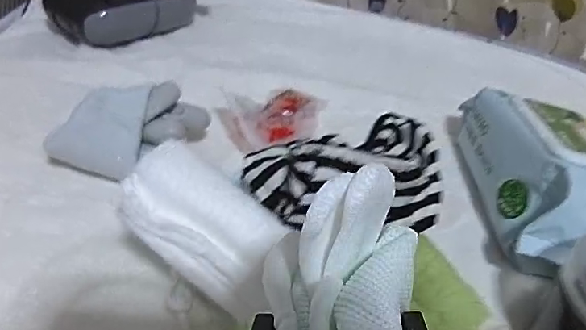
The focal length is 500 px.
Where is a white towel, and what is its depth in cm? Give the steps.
Position in the image: (184, 209)
Opposite edges: (174, 270), (242, 189)
Apparent size = sqrt((242 - 174)^2 + (270 - 189)^2) = 106 px
Real size: about 4.3 cm
Distance from the camera = focal length * real size / apparent size = 500 * 4.3 / 106 = 20.3 cm
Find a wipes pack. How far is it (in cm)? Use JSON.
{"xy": [547, 180], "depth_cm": 25.9}
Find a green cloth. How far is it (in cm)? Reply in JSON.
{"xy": [454, 311], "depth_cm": 20.0}
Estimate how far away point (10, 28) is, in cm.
40.4
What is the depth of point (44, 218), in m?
0.238
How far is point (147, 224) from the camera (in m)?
0.190
